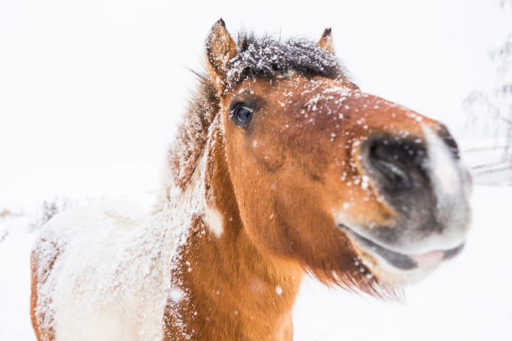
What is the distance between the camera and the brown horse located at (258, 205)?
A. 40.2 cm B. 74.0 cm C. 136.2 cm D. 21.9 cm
B

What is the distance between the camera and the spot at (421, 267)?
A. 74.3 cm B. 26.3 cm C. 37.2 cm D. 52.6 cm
D

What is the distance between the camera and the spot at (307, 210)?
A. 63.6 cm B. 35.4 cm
A

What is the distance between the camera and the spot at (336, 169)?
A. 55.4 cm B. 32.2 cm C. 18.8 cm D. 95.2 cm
A

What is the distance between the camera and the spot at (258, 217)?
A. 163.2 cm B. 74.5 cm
B

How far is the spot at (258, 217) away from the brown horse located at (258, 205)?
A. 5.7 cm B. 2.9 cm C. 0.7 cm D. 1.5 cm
B

